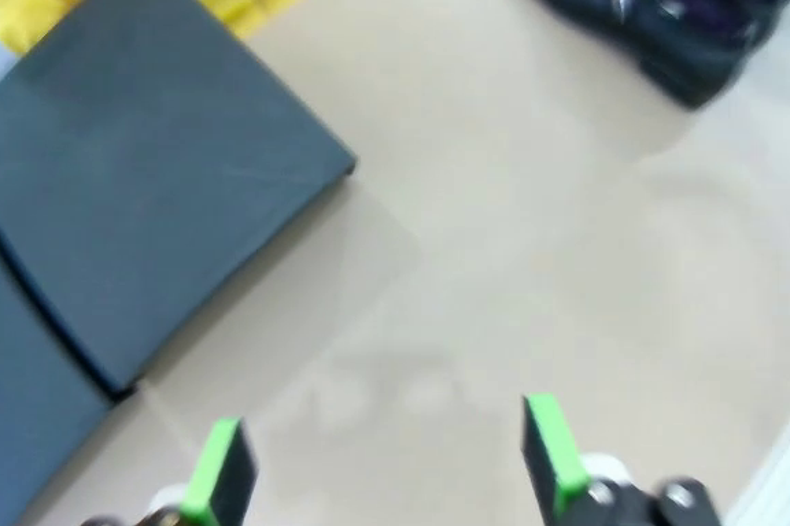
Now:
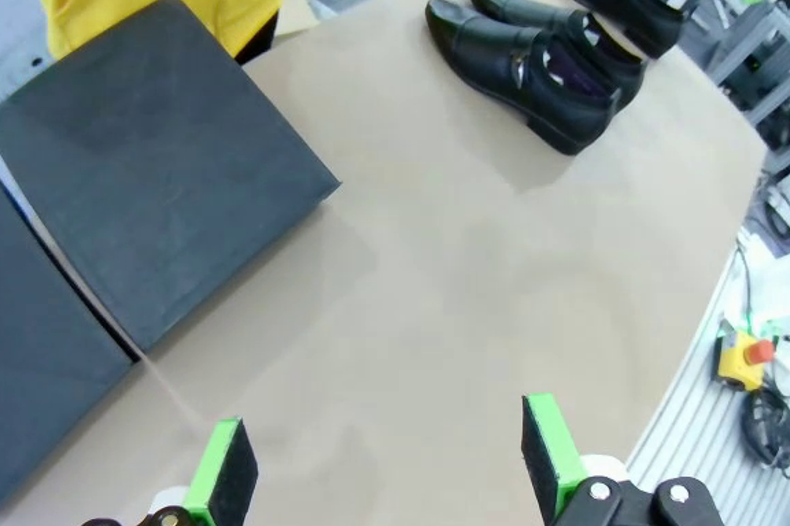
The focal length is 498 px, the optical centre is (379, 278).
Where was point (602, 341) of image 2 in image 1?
[727, 371]
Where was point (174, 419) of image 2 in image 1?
[177, 457]
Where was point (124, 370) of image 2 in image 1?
[101, 416]
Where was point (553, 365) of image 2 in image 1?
[660, 404]
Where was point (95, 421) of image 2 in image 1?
[97, 451]
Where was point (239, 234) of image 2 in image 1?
[228, 245]
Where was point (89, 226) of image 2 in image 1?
[58, 245]
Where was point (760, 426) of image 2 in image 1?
out of view
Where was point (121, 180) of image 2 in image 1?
[89, 185]
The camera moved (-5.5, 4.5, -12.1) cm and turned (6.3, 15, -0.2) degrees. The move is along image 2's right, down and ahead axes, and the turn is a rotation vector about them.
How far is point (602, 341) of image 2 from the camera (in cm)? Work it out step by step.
Match in image 1: (727, 371)
Lens distortion: too large to triangulate
Estimated depth ≈ 49.3 cm
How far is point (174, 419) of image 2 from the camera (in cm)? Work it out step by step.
Match in image 1: (177, 457)
Lens distortion: too large to triangulate
Estimated depth ≈ 38.5 cm
